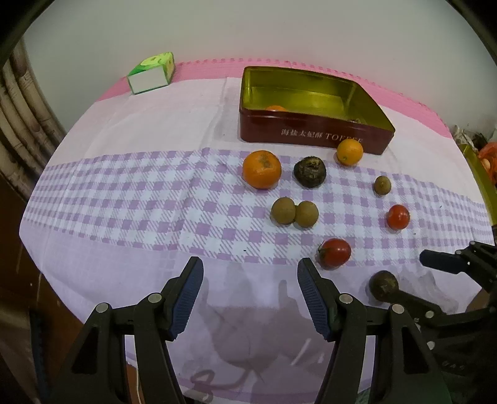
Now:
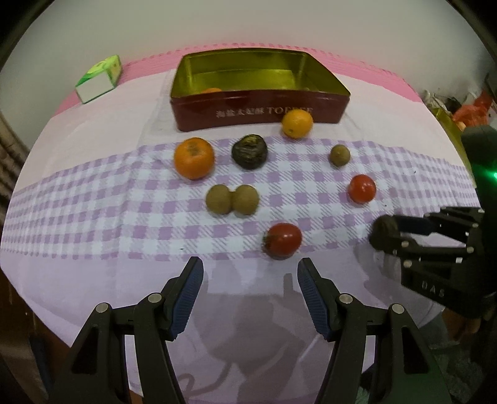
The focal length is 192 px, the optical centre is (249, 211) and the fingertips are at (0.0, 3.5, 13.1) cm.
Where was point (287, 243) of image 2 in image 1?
[338, 256]
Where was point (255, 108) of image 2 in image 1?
[316, 132]
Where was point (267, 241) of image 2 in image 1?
[322, 252]
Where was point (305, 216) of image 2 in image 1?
[351, 235]
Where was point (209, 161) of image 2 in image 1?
[277, 175]
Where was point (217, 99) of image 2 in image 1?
[283, 118]
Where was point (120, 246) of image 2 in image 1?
[181, 240]
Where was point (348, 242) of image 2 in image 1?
[383, 262]
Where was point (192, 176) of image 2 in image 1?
[259, 186]
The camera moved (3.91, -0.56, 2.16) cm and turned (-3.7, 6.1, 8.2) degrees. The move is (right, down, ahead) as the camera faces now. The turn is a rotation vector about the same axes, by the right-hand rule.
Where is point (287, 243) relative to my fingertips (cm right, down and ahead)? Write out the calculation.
In image 1: (338, 256)
Lens distortion: too large to triangulate
Depth: about 14.2 cm
Right of the camera = (x - centre x) * depth / focal length = (287 - 249) * 14.2 / 192 = 2.8 cm
Down from the camera = (y - centre y) * depth / focal length = (243 - 211) * 14.2 / 192 = 2.4 cm
Offset = (right, down, depth) - fingertips = (2.8, 2.4, 14.2) - (0.0, 3.5, 13.1) = (2.8, -1.1, 1.1) cm
Would closing now pinch that exact spot? maybe
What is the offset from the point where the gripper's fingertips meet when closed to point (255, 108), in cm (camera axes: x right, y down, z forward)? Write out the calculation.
In image 1: (316, 132)
Lens distortion: too large to triangulate
Depth: about 20.4 cm
Right of the camera: about 0.7 cm
Down from the camera: about -12.1 cm
Offset = (right, down, depth) - fingertips = (0.7, -12.1, 20.4) - (0.0, 3.5, 13.1) = (0.7, -15.6, 7.3) cm
Would closing now pinch that exact spot? no
